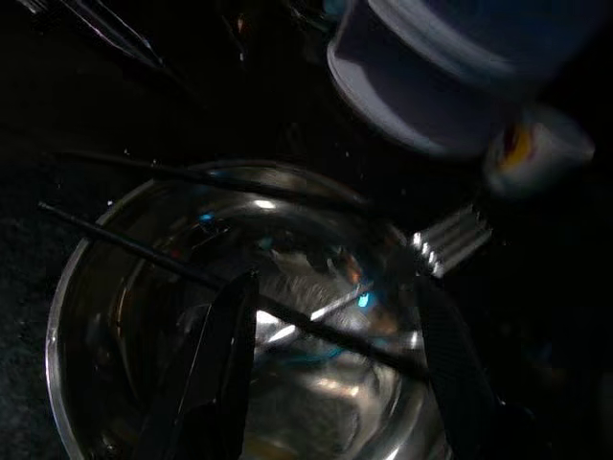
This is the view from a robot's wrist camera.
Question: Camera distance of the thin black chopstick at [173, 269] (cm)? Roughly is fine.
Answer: Approx. 16cm.

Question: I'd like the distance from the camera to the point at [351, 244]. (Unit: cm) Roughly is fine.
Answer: Approx. 22cm.

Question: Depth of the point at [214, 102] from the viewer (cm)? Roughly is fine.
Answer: Approx. 33cm.

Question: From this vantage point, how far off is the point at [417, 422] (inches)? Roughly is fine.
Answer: Approx. 7in.

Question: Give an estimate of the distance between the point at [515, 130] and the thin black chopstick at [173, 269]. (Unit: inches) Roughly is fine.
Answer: Approx. 15in.

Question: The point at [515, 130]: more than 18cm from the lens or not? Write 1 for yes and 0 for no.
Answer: 1

